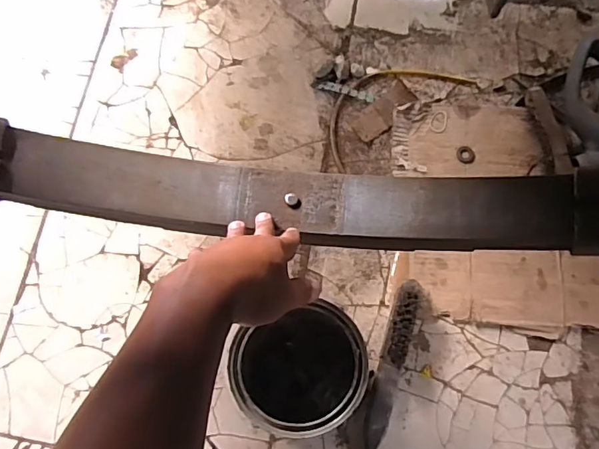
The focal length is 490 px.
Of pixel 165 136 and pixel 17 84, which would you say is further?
pixel 17 84

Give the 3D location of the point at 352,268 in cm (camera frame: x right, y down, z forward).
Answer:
(7.8, 6.6, 71.4)

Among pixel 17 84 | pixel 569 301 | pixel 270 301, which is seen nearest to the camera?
pixel 270 301

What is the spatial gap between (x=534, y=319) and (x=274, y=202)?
1.432ft

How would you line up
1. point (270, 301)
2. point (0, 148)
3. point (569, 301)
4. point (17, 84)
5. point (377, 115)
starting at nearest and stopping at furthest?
point (270, 301) → point (0, 148) → point (569, 301) → point (377, 115) → point (17, 84)

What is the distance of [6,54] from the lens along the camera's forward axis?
103.2 cm

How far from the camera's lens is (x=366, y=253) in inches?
28.23

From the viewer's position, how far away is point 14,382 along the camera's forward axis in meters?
0.679

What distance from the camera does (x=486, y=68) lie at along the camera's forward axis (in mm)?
799

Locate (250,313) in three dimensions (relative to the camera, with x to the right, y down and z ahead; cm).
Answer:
(-3.2, 6.0, 32.6)

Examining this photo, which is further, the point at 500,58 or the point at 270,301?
the point at 500,58

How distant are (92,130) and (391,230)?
553 millimetres

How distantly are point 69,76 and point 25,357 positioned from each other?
24.04 inches

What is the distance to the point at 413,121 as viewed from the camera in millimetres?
770

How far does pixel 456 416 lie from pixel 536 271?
0.787 feet

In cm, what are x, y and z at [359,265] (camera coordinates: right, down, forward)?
(8.9, 6.2, 71.4)

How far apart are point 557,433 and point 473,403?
114 millimetres

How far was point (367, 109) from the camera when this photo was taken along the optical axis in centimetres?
78.7

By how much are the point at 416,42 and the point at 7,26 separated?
81.3 centimetres

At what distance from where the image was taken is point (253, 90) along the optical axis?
81.3 cm

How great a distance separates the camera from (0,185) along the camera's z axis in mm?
436

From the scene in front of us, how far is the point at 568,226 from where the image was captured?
0.427 meters

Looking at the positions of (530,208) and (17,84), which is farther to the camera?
(17,84)
